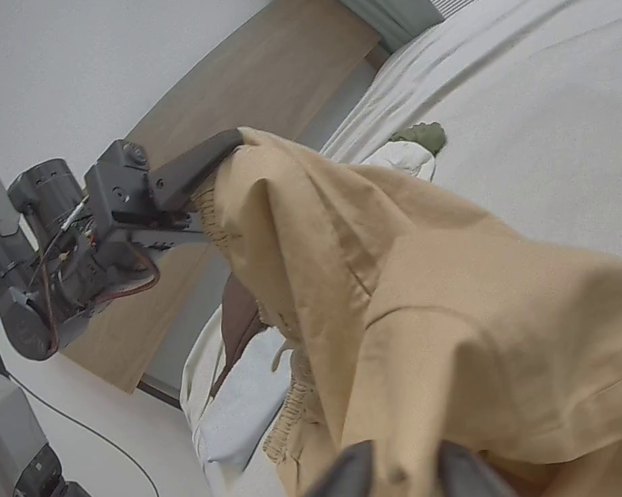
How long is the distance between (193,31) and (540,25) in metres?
1.078

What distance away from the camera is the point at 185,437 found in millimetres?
970

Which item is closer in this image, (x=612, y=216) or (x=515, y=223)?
(x=612, y=216)

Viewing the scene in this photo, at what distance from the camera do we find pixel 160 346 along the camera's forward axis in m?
0.944

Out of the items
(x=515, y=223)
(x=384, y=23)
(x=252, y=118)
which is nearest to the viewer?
(x=515, y=223)

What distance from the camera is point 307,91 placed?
1153 mm

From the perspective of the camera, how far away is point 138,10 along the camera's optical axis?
1.017 meters

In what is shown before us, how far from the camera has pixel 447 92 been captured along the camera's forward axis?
22.43 inches

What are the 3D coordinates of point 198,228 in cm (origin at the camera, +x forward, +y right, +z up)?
(26.2, -8.3, 1.4)

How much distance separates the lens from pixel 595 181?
21.3 cm

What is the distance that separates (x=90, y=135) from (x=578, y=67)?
1.150 meters

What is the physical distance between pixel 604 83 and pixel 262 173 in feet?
1.141

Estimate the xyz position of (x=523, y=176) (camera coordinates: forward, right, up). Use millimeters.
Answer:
(291, 201, 73)

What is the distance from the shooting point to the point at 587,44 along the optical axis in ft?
1.014

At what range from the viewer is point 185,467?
95.3 centimetres

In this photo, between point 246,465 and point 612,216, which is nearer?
point 612,216

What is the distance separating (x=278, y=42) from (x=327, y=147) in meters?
0.440

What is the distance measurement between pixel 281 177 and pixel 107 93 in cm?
108.5

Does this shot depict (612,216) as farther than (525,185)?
No

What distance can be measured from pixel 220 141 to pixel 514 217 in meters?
0.245

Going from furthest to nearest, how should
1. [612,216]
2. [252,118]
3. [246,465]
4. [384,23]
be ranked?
[384,23]
[252,118]
[246,465]
[612,216]

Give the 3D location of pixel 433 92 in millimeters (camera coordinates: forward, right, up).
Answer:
(637, 232, 317)

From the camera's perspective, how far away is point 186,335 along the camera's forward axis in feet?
3.185
